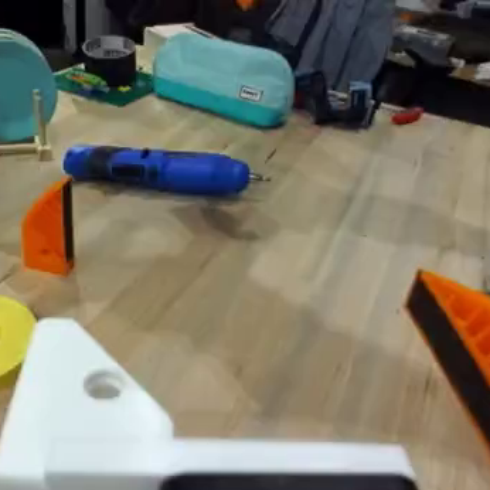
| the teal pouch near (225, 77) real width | 10.2 centimeters |
